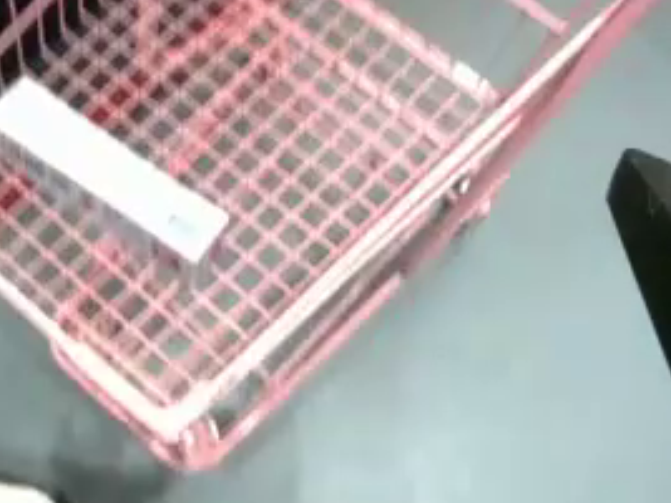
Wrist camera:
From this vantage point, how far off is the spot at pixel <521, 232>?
~1.33m

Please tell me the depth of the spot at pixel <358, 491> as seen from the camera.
~1.22m

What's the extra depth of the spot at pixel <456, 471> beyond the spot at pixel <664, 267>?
~1.12m

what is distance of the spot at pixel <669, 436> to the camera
~1.30m

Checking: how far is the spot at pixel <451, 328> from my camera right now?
~1.29m

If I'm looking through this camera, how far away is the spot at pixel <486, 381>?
~1.28m

